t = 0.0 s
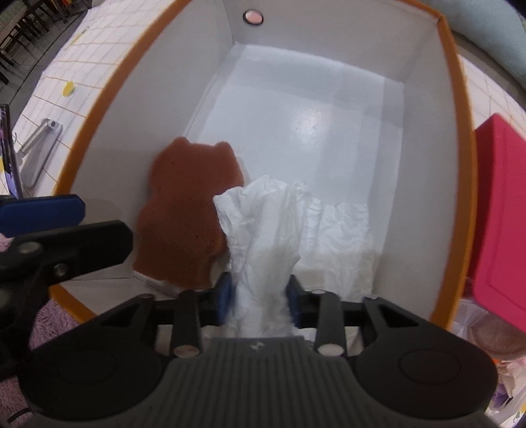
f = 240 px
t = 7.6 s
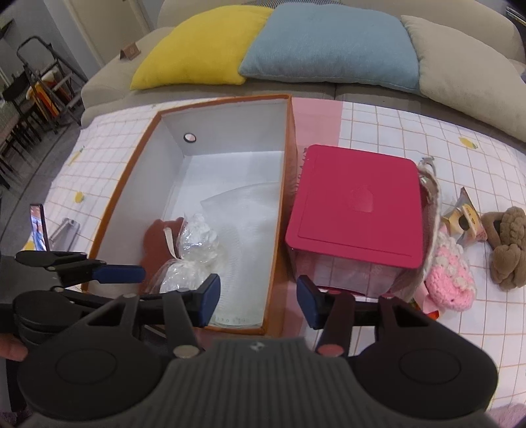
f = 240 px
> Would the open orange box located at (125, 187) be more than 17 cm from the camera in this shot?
yes
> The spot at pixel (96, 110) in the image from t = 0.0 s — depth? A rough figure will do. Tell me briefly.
It's about 11 cm away.
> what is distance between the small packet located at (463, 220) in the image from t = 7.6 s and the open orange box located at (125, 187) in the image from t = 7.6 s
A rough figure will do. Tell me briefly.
I get 45 cm.
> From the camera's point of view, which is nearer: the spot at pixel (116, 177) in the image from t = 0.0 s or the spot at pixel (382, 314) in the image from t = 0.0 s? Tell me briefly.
The spot at pixel (382, 314) in the image from t = 0.0 s sits closer.
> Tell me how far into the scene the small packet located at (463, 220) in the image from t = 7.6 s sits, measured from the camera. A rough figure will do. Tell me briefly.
Close to 24 cm.
